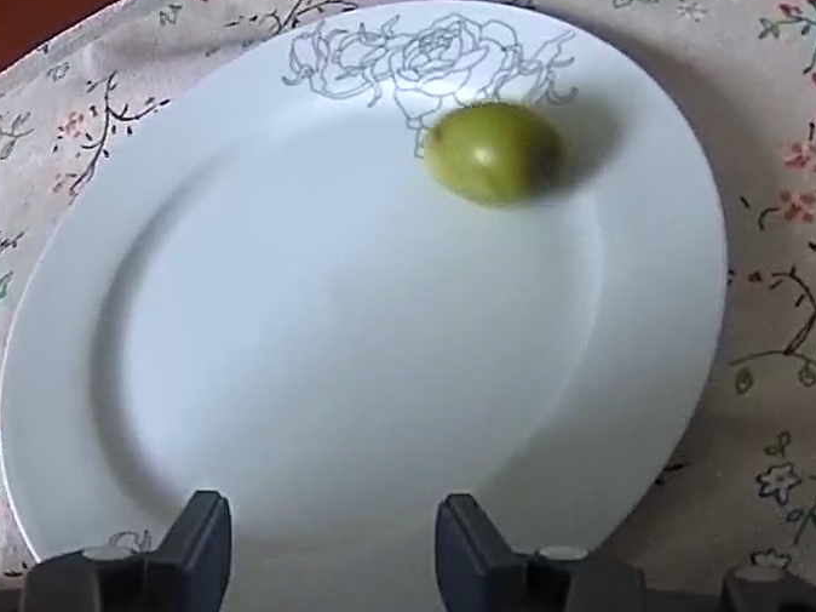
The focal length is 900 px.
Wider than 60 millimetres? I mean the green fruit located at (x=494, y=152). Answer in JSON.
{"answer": false}
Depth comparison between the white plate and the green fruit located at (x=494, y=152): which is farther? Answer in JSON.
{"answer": "white plate"}
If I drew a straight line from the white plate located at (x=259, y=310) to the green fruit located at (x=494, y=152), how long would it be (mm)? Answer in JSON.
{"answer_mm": 78}
